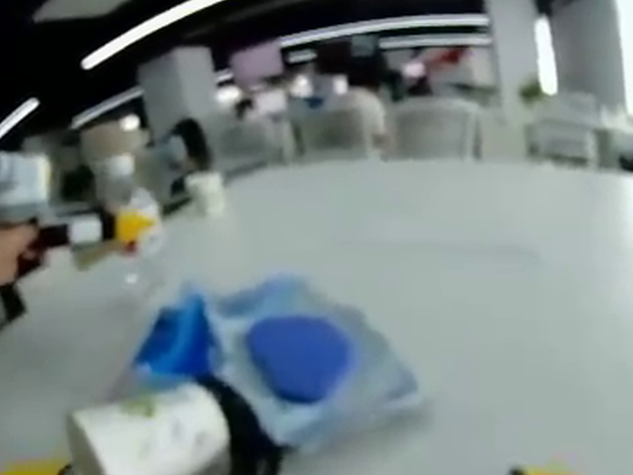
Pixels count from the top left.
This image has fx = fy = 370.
**Estimate how far the spot at (127, 184) lies from the toppled paper cup near (149, 446) in the physical scene.**
approximately 31.0 centimetres

**Given the spot at (553, 428) and the spot at (4, 137), return the one closer to the camera.**
the spot at (553, 428)

**hey which is further back, the toppled paper cup near (149, 446) or the spot at (497, 70)**
the spot at (497, 70)

**Could you estimate how far the spot at (502, 356) is from the camera?**
approximately 25.6 centimetres

**The spot at (288, 35) is further than the spot at (127, 184) by how much?**
approximately 481.2 centimetres

**what is distance of the spot at (218, 307) to the camera**
approximately 35.0 centimetres

